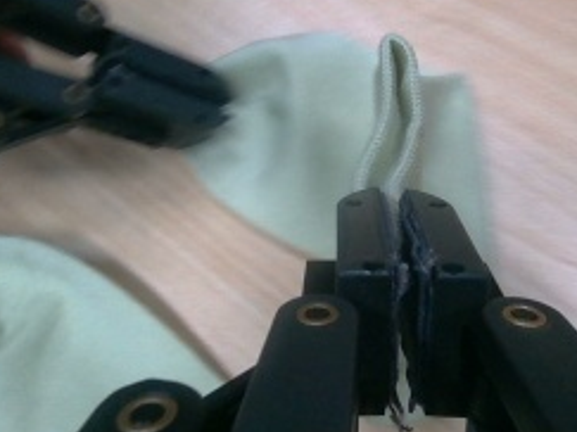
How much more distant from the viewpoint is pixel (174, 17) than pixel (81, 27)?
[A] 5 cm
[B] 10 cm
A
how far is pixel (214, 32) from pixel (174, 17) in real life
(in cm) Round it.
2 cm.
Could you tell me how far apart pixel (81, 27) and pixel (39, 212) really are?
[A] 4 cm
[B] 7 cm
B
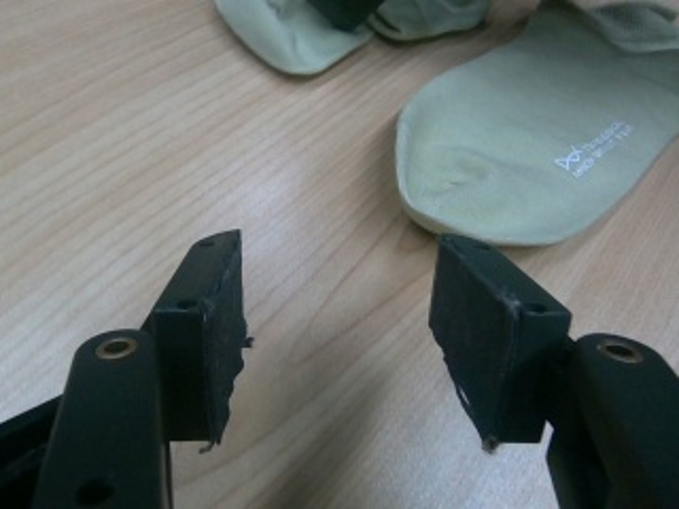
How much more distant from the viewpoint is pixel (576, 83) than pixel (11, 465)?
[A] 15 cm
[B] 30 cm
A
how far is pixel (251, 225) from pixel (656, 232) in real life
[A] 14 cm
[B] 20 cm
A
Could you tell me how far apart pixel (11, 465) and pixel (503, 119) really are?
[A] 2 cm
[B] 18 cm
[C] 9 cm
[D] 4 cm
B
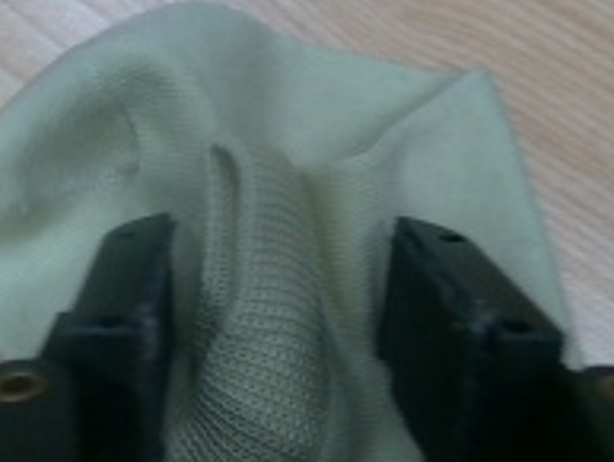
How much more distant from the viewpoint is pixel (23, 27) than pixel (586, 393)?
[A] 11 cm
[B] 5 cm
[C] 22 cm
B
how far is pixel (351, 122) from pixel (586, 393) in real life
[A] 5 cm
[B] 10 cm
A
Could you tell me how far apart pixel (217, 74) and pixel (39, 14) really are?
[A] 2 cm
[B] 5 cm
B
